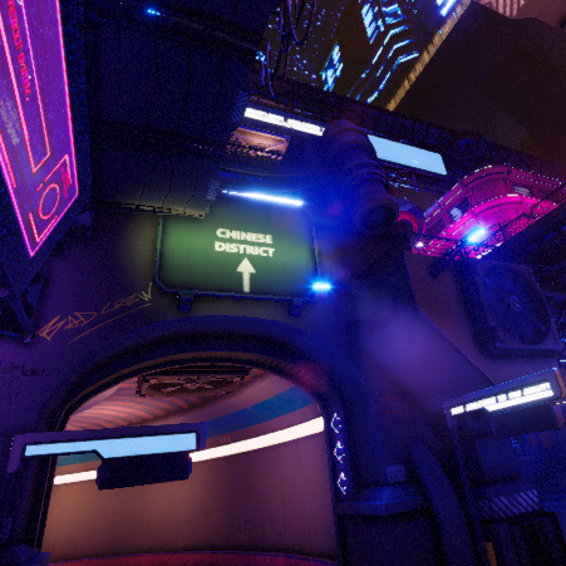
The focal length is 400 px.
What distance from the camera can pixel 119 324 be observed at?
55.7 feet

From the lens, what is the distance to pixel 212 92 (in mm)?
12069

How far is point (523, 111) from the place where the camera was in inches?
2703

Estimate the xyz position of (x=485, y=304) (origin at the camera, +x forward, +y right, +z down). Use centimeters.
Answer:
(1587, 841, 86)

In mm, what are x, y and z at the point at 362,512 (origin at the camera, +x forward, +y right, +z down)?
(17992, 3577, 9987)

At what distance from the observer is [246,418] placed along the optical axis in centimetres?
3179

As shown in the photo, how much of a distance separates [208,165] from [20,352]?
937cm

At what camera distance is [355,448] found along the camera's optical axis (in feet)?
66.4

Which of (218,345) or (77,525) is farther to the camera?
(77,525)

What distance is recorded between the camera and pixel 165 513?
1481 inches

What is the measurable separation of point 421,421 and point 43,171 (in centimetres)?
1822

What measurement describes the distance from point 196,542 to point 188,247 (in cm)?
2731

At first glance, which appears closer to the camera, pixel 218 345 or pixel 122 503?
pixel 218 345

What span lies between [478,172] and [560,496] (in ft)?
117

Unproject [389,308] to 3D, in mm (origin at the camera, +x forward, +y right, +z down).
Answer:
(17745, 4877, 1088)

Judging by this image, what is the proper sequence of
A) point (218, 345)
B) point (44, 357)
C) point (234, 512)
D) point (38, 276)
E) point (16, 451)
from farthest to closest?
point (234, 512) > point (218, 345) > point (38, 276) > point (44, 357) > point (16, 451)

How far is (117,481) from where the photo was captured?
12955 millimetres

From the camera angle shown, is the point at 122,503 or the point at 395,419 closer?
the point at 395,419

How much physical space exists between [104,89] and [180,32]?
9.70 feet

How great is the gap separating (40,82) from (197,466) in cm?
3429

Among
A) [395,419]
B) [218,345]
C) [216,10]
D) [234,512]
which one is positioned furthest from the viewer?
[234,512]

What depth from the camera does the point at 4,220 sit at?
32.8ft

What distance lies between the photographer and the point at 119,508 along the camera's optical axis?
4053cm
